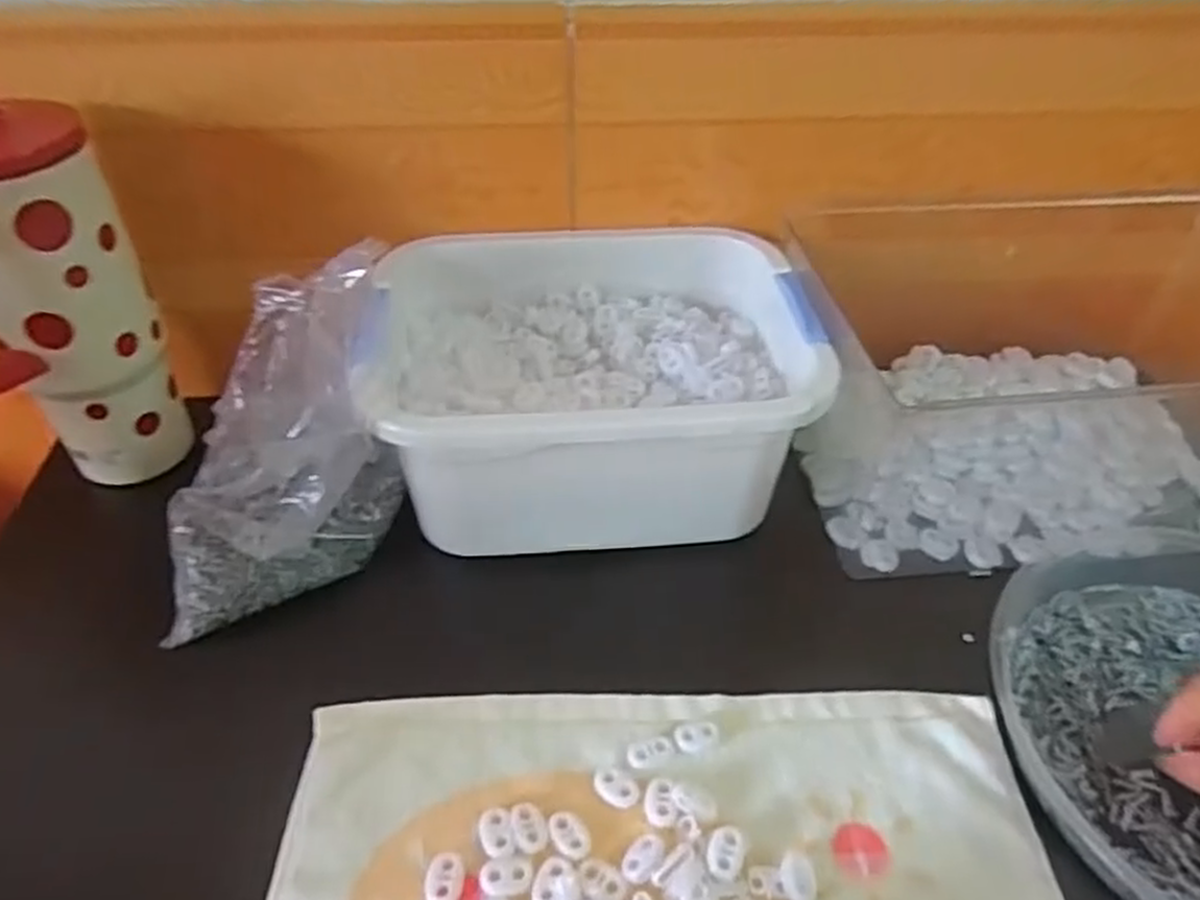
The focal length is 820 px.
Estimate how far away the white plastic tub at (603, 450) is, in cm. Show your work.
Edges: (368, 361), (837, 361)
Actual size ≈ 28.6 cm
Size in pixels = 837 − 368 = 469 px
Distance from the camera = focal length × actual size / size in pixels = 820 × 28.6 / 469 = 50.0 cm
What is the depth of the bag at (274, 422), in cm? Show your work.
Edges: (381, 243), (162, 646)
Actual size ≈ 24.8 cm
Size in pixels = √((381 − 162)² + (646 − 243)²) = 459 px
Distance from the camera = focal length × actual size / size in pixels = 820 × 24.8 / 459 = 44.3 cm
